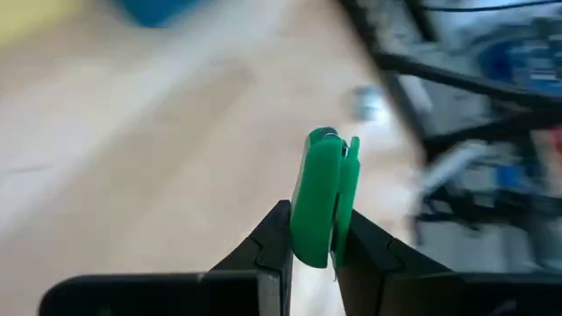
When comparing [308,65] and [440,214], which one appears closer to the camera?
[308,65]

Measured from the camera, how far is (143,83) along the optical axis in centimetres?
21.6

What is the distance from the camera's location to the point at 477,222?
696 millimetres

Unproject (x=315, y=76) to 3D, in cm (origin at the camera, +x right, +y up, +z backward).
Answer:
(4.6, 10.9, -38.7)

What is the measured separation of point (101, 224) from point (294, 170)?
0.188 meters

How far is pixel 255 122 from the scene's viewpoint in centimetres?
28.9

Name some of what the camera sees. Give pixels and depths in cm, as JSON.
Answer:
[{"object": "green stapler remover", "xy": [318, 198], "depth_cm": 8.1}]

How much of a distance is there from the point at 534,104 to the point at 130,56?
597mm

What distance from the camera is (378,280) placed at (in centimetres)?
6.0

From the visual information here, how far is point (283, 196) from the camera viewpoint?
0.958 feet

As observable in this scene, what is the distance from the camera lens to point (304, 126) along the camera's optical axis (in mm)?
345

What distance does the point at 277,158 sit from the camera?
0.979ft

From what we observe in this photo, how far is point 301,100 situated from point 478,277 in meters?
0.327

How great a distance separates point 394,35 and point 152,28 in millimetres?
588

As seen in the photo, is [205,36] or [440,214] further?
[440,214]

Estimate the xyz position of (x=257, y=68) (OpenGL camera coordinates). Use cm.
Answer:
(-2.5, 9.6, -30.9)

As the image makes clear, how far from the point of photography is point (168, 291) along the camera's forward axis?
0.117 ft

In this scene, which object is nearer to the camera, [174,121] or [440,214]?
[174,121]
